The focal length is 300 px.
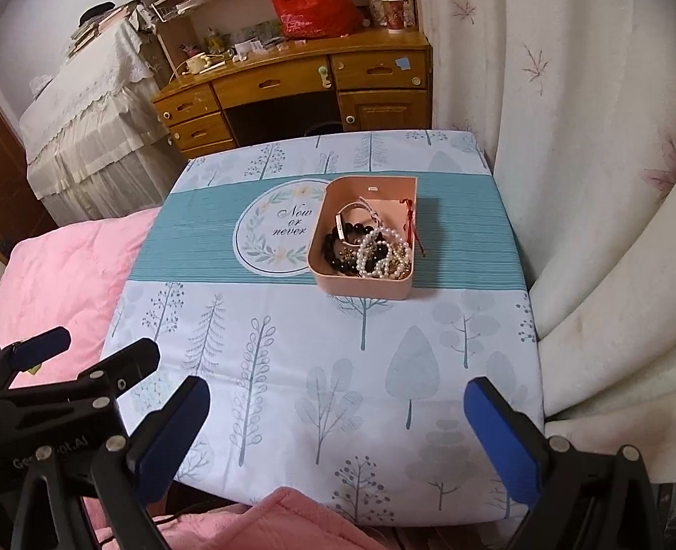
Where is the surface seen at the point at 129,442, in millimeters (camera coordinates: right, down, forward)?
(-60, 47, 61)

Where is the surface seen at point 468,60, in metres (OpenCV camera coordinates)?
(0.305, -0.508, 0.529)

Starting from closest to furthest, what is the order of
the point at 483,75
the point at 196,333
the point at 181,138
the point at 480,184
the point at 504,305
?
1. the point at 504,305
2. the point at 196,333
3. the point at 480,184
4. the point at 483,75
5. the point at 181,138

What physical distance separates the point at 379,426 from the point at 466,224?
11.96 inches

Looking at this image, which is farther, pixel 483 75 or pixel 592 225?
pixel 483 75

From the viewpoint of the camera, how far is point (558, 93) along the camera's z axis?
0.212m

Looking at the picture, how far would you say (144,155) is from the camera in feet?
3.888

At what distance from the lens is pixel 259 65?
2.983 feet

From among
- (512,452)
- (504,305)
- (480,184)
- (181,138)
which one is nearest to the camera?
(512,452)

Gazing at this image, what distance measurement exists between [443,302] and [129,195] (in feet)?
5.880

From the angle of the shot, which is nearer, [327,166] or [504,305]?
[504,305]

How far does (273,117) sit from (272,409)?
4.923 ft

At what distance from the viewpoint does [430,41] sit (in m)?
0.767

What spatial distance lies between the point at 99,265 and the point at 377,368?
0.901 m

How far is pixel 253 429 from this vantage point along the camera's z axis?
30.8 cm

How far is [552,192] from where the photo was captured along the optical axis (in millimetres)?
292

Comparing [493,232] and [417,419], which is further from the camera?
[493,232]

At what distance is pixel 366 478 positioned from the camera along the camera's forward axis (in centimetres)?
26.1

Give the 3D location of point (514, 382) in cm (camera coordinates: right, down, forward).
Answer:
(20.0, 11.9, 28.4)

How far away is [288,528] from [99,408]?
18.4 centimetres

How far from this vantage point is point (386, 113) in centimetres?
103.6

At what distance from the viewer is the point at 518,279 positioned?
0.351m

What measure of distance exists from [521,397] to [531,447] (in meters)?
0.275
